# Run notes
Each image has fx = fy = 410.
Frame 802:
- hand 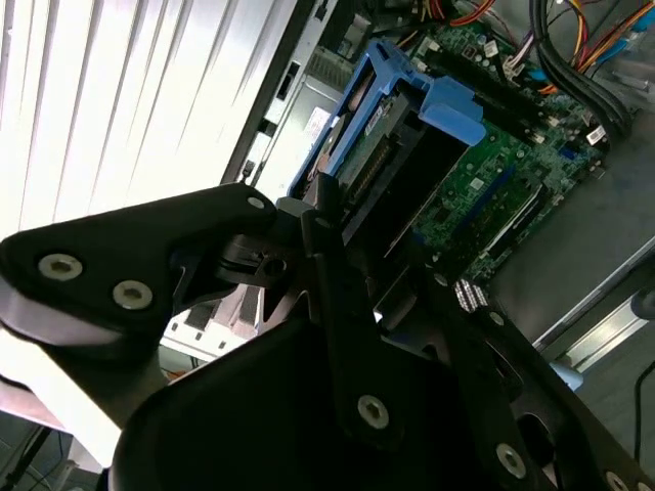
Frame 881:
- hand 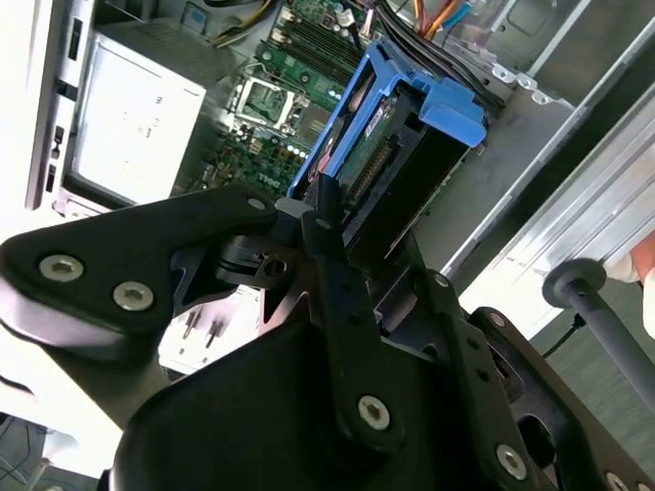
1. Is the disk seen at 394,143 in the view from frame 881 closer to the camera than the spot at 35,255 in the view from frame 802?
no
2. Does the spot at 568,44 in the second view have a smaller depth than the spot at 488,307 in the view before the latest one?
no
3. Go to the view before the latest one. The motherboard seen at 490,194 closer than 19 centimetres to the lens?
no
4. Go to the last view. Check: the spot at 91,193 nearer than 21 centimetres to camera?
no
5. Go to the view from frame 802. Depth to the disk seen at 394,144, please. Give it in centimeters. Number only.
12.6
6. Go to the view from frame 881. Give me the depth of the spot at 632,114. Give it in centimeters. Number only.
43.3
